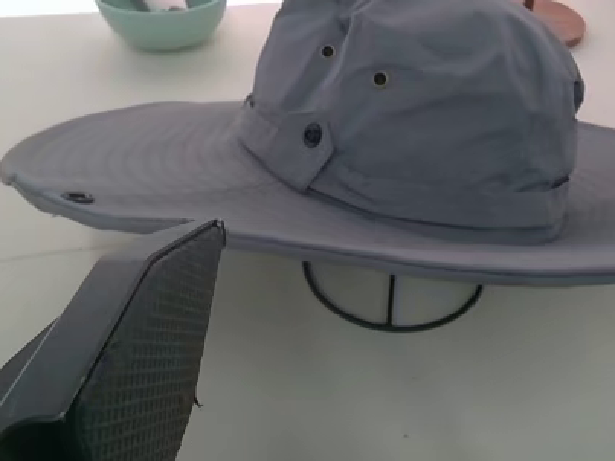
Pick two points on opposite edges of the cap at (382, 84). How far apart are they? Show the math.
True size ≈ 14.2 cm
Edge pixels: (260, 60), (576, 123)
Apparent size = √((576 − 260)² + (123 − 60)²) = 322 px
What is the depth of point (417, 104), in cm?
23.2
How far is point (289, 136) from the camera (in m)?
0.26
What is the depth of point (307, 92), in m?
0.26
